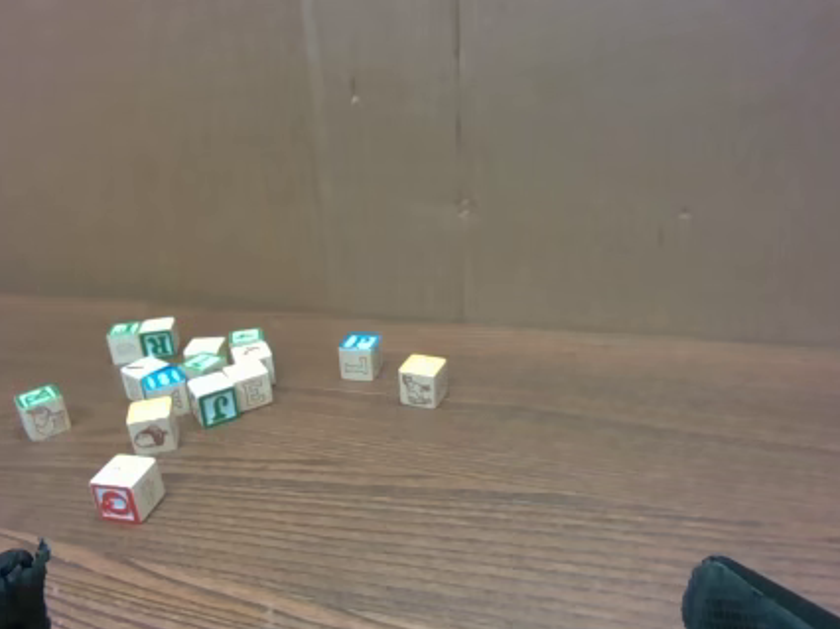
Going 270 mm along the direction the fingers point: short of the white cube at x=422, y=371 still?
yes

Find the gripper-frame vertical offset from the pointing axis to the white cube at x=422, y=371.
147 mm down.

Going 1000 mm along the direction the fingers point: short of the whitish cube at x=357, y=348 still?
no

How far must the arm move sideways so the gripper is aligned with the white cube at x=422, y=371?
30 mm to the right.

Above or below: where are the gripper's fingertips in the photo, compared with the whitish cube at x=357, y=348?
Below.

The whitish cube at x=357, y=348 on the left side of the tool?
yes

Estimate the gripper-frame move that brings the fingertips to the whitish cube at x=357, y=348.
22 mm to the left; 149 mm down; 419 mm forward.

